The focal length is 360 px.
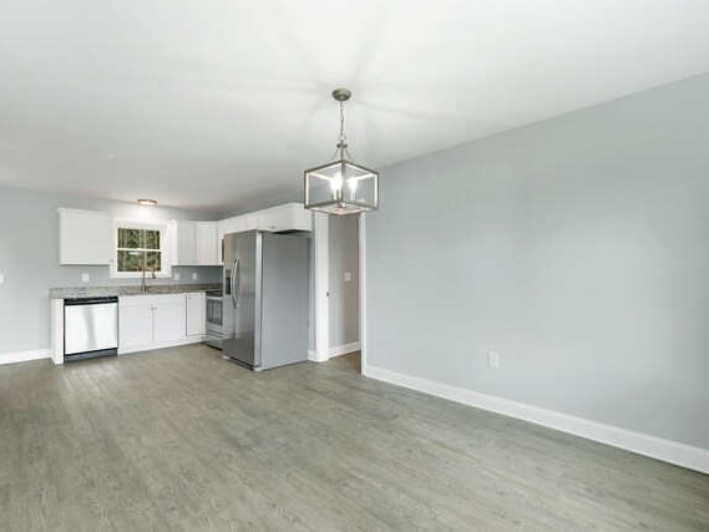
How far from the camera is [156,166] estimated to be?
13.5ft

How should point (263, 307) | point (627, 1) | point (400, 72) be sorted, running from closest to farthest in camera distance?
point (627, 1), point (400, 72), point (263, 307)

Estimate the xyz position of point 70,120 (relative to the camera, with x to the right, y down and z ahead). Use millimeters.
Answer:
(-2233, -1149, 2887)

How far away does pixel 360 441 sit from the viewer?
264cm

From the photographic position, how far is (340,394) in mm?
3640

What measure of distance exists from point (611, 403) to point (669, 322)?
70 cm

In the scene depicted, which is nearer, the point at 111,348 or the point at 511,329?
the point at 511,329

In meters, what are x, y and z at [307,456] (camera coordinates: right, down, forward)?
(-0.32, 1.31, 2.45)

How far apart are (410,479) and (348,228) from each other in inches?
147

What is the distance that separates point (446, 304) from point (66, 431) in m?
3.36

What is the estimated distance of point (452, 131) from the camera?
3.08 metres

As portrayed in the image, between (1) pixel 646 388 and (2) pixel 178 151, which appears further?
(2) pixel 178 151

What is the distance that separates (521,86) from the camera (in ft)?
7.67

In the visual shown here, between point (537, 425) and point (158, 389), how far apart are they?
370cm

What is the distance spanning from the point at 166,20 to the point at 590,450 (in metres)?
3.62

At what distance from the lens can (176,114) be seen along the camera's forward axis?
2.79 meters

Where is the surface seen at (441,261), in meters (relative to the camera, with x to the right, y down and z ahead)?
(0.87, -0.05, 3.51)

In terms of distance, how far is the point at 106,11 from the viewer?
1.70 m

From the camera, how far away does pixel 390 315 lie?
3999 mm

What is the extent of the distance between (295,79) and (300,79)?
0.10ft

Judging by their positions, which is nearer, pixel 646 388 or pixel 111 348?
pixel 646 388

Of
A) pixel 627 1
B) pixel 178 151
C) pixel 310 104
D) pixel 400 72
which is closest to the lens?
pixel 627 1

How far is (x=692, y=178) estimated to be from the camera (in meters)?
2.19
